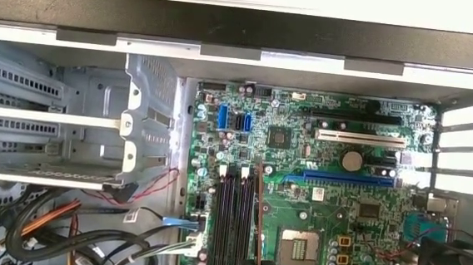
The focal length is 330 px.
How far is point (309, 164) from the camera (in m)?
0.331
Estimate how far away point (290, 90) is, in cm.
32.7
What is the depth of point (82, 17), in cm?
16.8
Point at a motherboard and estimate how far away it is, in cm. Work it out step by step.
Position in the image: (340, 157)
Edge pixels: (187, 187), (415, 209)
Size in the image = √((415 - 187)² + (209 - 187)²) = 229 px
Real size ≈ 23.4 cm
Depth = focal length × real size / size in the image = 330 × 23.4 / 229 = 33.7 cm
